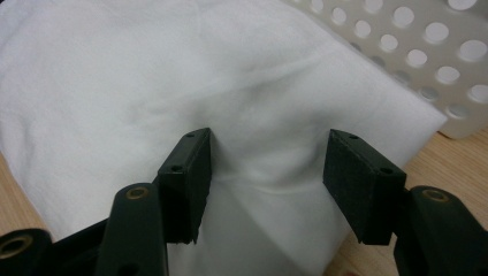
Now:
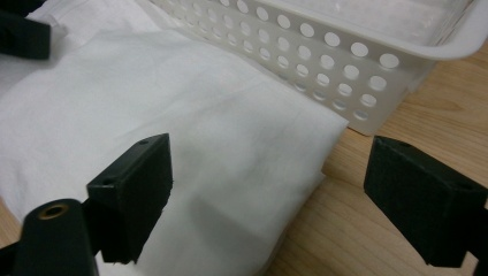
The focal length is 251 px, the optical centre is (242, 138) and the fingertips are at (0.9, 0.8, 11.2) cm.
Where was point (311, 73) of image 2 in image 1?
[401, 47]
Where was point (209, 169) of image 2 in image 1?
[261, 162]
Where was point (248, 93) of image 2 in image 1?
[317, 65]
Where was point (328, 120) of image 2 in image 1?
[418, 112]
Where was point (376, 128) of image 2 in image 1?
[471, 130]
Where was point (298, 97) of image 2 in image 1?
[381, 76]
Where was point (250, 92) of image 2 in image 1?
[320, 64]
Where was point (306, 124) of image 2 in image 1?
[389, 117]
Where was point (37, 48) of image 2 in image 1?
out of view
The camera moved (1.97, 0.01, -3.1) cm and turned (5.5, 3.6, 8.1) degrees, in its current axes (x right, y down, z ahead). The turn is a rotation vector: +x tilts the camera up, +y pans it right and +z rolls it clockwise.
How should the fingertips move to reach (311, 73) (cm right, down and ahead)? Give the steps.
Match in image 1: (401, 47)
Lens distortion: small
Without the rotation = (401, 47) rotated by (-5.5, -3.6, -8.1) degrees = (364, 57)
Disparity in x = 364 - 311 = 53 px
Pixels from centre = 364 - 242 = 122 px
Depth = (focal length × move right - pixels from centre × move ahead) / disparity = (251 × 1.97 - 122 × (-3.1)) / 53 = (494.47 - (-378.2)) / 53 = 872.67 / 53 = 16.5 cm
Right of the camera = (x - centre x) × depth / focal length = (311 - 242) × 16.5 / 251 = 4.5 cm
Down from the camera = (y - centre y) × depth / focal length = (73 - 138) × 16.5 / 251 = -4.3 cm
Offset = (right, down, depth) - fingertips = (4.5, -4.3, 16.5) - (0.9, 0.8, 11.2) = (3.6, -5.1, 5.3) cm
Between the fingers? no
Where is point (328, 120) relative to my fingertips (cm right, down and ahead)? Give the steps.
Match in image 1: (418, 112)
Lens distortion: small
Without the rotation = (418, 112) rotated by (-5.5, -3.6, -8.1) degrees = (391, 114)
Disparity in x = 391 - 328 = 63 px
Pixels from centre = 391 - 242 = 149 px
Depth = (focal length × move right - pixels from centre × move ahead) / disparity = (251 × 1.97 - 149 × (-3.1)) / 63 = (494.47 - (-461.9)) / 63 = 956.37 / 63 = 15.2 cm
Right of the camera = (x - centre x) × depth / focal length = (328 - 242) × 15.2 / 251 = 5.2 cm
Down from the camera = (y - centre y) × depth / focal length = (120 - 138) × 15.2 / 251 = -1.1 cm
Offset = (right, down, depth) - fingertips = (5.2, -1.1, 15.2) - (0.9, 0.8, 11.2) = (4.3, -1.9, 4.0) cm
Between the fingers? no
